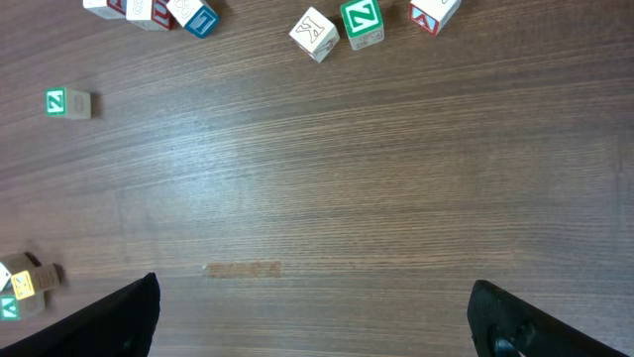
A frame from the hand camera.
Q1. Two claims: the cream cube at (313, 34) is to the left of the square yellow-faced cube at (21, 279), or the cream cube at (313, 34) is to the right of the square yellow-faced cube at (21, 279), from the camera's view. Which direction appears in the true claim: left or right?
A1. Right

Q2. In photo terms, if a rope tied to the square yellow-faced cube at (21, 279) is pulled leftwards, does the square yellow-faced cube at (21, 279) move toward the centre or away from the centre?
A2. Away from the centre

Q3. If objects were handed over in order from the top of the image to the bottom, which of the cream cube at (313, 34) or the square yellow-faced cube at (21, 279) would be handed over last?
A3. The square yellow-faced cube

